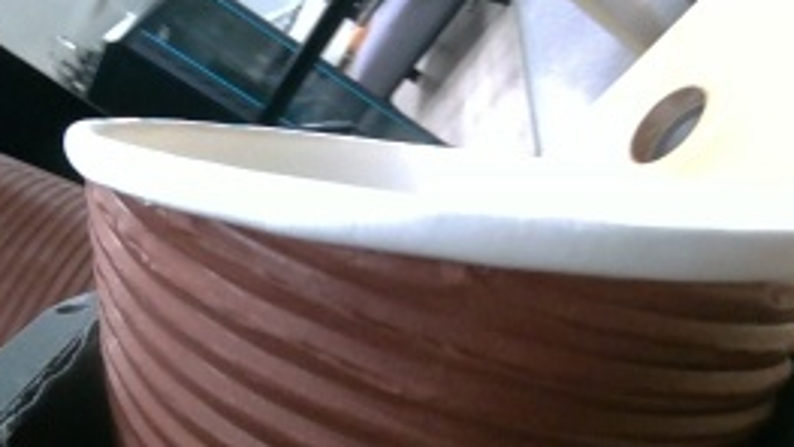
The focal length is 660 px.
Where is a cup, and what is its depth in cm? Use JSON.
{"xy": [442, 421], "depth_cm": 5.5}
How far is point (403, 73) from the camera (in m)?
3.200
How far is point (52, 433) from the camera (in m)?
0.071
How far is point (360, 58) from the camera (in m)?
3.236
